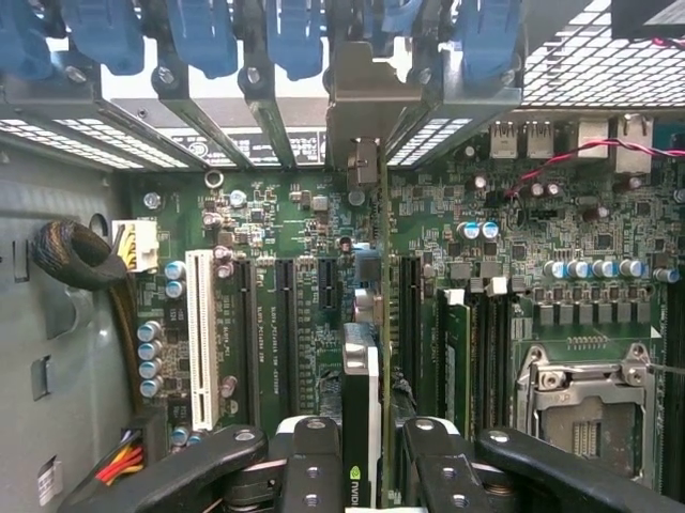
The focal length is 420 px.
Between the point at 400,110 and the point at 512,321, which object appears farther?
the point at 512,321

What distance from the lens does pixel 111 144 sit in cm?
14.3

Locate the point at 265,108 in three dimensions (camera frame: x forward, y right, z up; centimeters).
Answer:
(11.0, -2.0, 4.0)

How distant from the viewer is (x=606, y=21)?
101 mm

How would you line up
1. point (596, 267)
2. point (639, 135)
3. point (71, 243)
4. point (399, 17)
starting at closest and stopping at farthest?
1. point (399, 17)
2. point (71, 243)
3. point (639, 135)
4. point (596, 267)

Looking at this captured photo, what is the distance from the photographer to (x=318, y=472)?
0.085m

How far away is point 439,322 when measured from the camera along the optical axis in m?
0.214

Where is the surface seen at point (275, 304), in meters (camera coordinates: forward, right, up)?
(0.211, -0.033, -0.021)

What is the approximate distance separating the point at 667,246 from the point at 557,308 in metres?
0.069

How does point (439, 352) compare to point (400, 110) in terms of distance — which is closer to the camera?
point (400, 110)

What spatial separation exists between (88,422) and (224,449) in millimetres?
121

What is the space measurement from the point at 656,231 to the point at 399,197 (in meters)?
0.137

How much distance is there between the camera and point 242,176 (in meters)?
0.207

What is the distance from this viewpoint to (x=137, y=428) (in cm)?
19.0

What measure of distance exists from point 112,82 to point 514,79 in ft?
0.317

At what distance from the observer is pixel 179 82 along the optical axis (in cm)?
9.9

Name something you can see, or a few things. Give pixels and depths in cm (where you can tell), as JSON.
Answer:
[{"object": "gpu", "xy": [362, 362]}, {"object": "green motherboard", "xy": [288, 235], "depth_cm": 21.0}, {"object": "processor socket", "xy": [584, 395], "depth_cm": 21.7}]

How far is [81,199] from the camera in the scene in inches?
6.92
